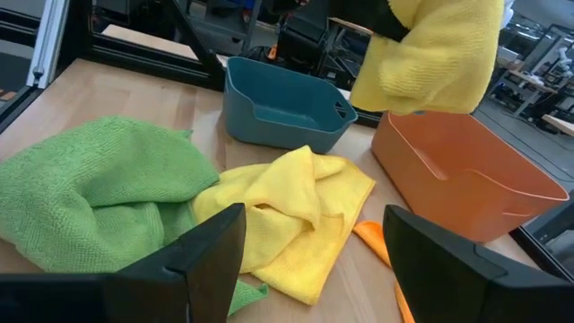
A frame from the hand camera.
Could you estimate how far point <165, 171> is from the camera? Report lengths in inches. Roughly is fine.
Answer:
Around 11 inches
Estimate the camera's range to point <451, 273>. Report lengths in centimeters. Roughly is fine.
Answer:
Around 7 centimeters
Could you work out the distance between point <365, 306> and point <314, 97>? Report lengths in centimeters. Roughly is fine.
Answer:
Around 36 centimeters
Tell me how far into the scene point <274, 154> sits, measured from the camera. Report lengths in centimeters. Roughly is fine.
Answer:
Around 43 centimeters
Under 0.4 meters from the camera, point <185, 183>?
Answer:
Yep
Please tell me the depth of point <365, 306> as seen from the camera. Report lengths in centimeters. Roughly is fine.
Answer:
Around 28 centimeters
